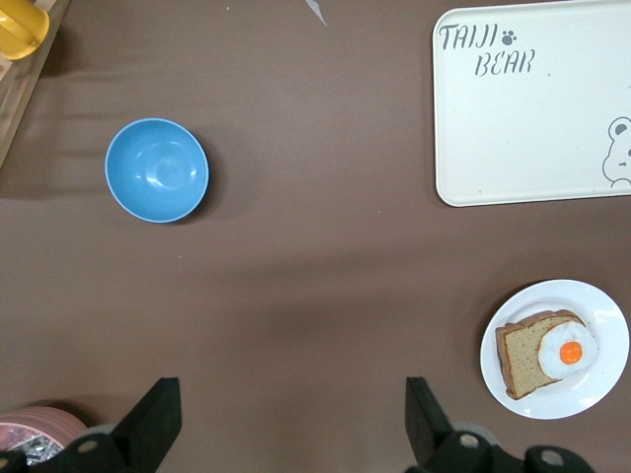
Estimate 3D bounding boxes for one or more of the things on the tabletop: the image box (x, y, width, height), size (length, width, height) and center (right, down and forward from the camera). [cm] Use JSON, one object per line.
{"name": "blue bowl", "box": [105, 118, 105, 105], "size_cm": [13.3, 12.6, 4.5], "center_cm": [-21.0, -8.9, 52.4]}

